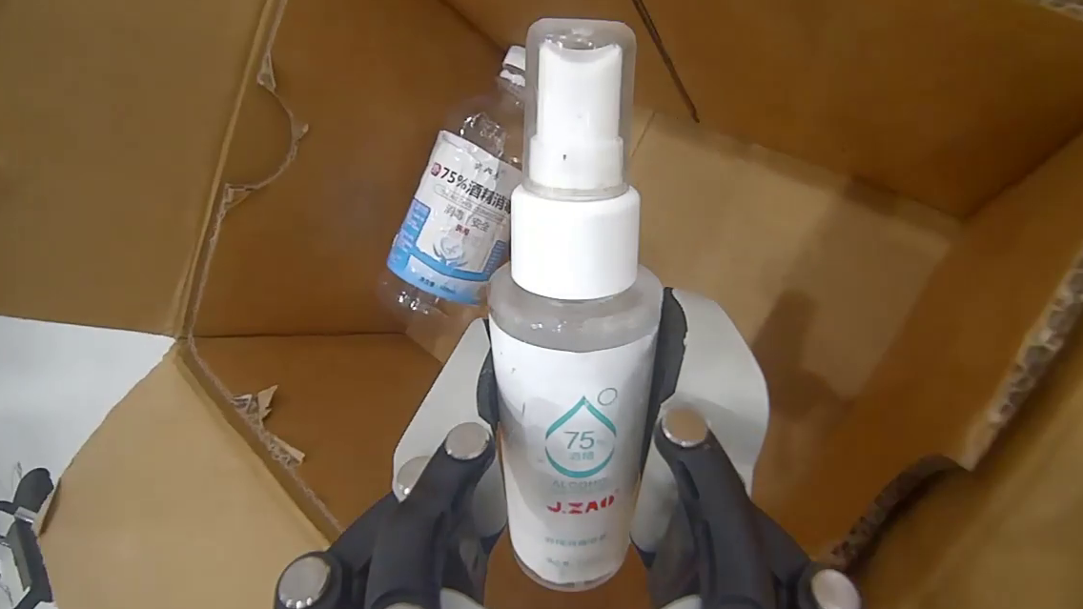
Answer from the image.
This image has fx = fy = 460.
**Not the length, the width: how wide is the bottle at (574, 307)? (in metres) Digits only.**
0.039

